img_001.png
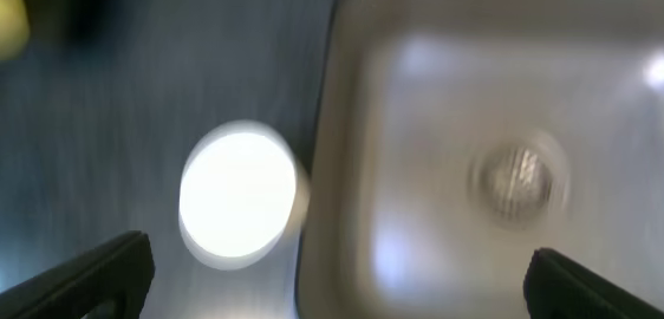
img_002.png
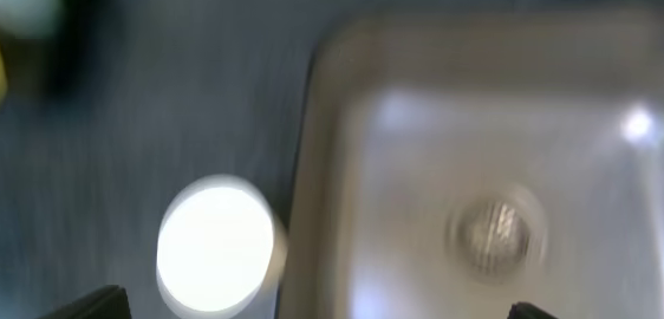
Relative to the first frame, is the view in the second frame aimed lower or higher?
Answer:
Higher.
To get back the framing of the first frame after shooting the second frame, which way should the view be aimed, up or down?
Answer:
Down.
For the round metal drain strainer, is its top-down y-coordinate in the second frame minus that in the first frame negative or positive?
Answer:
Positive.
